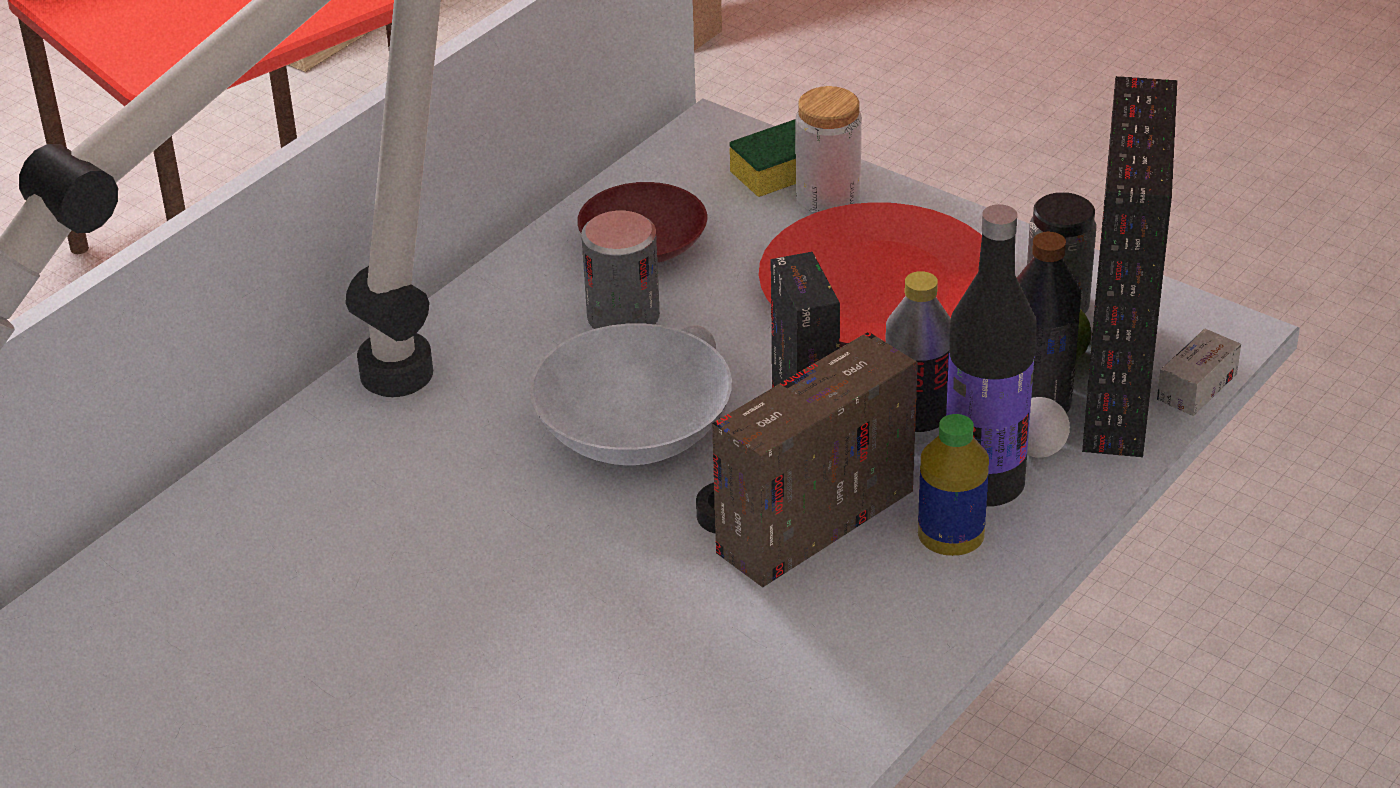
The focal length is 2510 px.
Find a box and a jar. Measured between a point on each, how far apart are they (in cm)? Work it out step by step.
Box: at (1198, 372), depth ≈ 239.8 cm
Jar: at (828, 148), depth ≈ 262.7 cm
Difference across the image ≈ 41.5 cm
Depth difference = 262.7 − 239.8 = 22.9 cm
Total distance = √(difference across the image² + depth difference²) = √(41.5² + 22.9²) = 47.4 cm
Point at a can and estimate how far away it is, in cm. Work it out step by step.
Pixel: (620, 269)
Opposite edges: (617, 211), (624, 323)
Apparent size = √((624 − 617)² + (323 − 211)²) = 112 px
Real size ≈ 11.2 cm
Depth = focal length × real size ÷ apparent size = 2510 × 11.2 ÷ 112 = 251.0 cm
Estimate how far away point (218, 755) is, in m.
2.097
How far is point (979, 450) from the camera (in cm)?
221.9
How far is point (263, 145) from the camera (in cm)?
406.8
